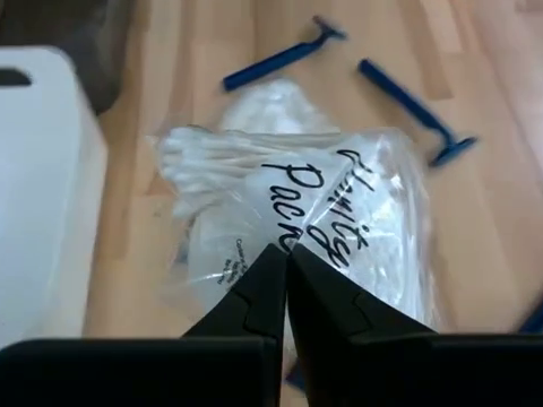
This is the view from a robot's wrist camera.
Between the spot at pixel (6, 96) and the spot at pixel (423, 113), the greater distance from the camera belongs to the spot at pixel (423, 113).
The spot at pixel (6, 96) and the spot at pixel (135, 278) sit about 15.5 centimeters from each other.
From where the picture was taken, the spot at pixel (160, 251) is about 25.4 centimeters away.
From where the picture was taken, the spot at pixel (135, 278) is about 24.6 centimeters away.
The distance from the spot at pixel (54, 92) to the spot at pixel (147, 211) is 9.9 centimeters.
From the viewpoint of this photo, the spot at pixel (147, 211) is 26.6 centimeters away.
